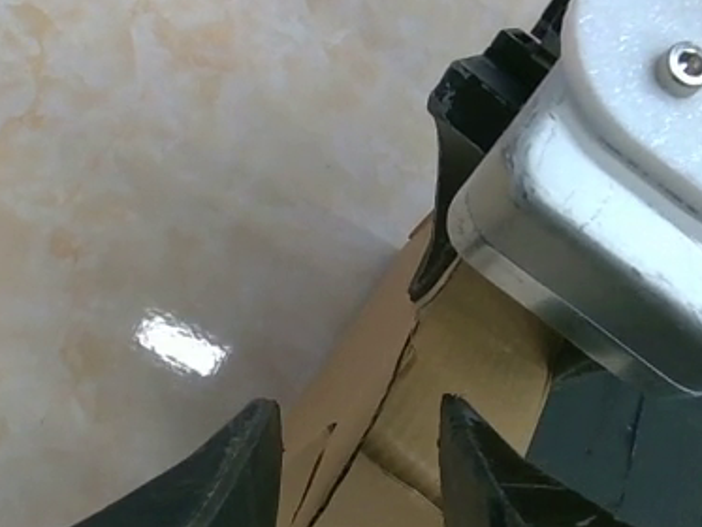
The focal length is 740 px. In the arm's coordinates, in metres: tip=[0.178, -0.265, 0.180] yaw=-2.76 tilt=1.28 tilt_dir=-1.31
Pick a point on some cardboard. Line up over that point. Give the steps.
Cardboard: pixel (358, 512)
Where the gripper would land: (358, 411)
Offset right in the picture ≈ 0.019 m
Offset up in the picture ≈ -0.013 m
Picture right, in the arm's axes = (cos(yaw), sin(yaw)) = (cos(-2.76), sin(-2.76)) = (-0.928, -0.372)
Picture up, in the arm's axes = (-sin(yaw), cos(yaw)) = (0.372, -0.928)
Move = offset right × picture right + offset up × picture up = 0.019 × (-0.928, -0.372) + (-0.013) × (0.372, -0.928) = (-0.022, 0.005) m
New position = tip + move = (0.178, -0.265) + (-0.022, 0.005) = (0.156, -0.260) m
Distance to move = √((-0.022)² + 0.005²) = 0.023 m
Lined up already (within 0.02 m)? 0.023 ≥ 0.02, so no
